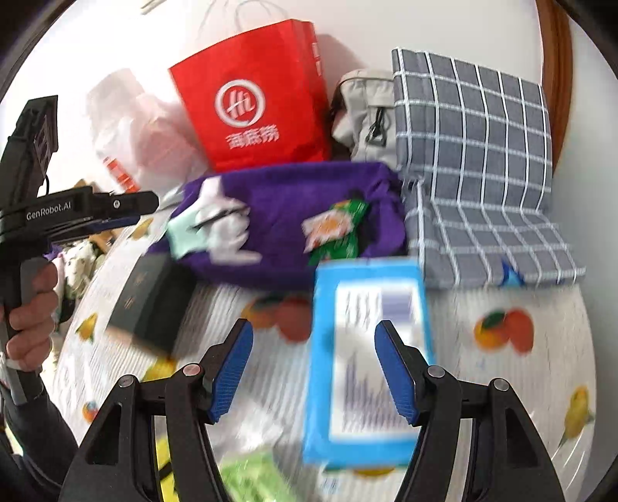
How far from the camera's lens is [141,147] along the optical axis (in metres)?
0.307

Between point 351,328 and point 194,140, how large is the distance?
0.510 metres

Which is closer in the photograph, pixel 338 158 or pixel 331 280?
pixel 331 280

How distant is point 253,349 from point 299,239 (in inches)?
5.69

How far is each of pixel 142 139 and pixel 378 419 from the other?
0.505 m

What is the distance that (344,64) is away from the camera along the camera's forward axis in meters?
0.321

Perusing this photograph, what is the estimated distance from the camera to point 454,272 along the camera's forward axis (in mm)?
209

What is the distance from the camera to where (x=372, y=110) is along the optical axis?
29.6 cm

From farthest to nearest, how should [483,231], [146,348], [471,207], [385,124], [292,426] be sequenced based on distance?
[385,124], [471,207], [483,231], [146,348], [292,426]

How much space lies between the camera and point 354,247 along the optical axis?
0.255 m

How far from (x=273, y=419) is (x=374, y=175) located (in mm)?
329

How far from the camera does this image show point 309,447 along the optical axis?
4.68 inches

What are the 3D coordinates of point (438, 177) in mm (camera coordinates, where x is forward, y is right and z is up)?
(262, 160, 110)

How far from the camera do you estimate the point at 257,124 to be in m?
0.330

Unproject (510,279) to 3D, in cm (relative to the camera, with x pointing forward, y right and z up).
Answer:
(18.9, 20.8, -1.7)

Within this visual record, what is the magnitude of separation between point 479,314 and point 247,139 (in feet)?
1.371

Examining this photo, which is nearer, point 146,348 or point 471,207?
point 146,348

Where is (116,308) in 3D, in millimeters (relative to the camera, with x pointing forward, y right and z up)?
(213, -240, -56)

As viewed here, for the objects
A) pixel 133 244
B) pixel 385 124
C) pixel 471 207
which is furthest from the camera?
pixel 133 244

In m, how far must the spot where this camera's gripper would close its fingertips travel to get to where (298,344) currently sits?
0.105

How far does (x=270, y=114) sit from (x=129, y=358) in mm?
415

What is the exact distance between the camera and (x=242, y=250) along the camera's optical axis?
1.006 feet

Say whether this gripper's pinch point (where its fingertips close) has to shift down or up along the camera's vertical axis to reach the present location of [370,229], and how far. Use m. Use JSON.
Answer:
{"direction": "up", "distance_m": 0.077}

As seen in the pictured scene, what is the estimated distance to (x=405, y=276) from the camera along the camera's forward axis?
7.04 inches

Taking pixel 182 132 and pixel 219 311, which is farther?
pixel 182 132

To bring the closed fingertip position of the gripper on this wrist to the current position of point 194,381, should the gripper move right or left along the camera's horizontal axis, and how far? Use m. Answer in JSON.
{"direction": "left", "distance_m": 0.041}

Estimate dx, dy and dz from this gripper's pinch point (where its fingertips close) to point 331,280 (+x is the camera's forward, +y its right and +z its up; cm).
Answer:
(6.1, 1.3, 2.2)
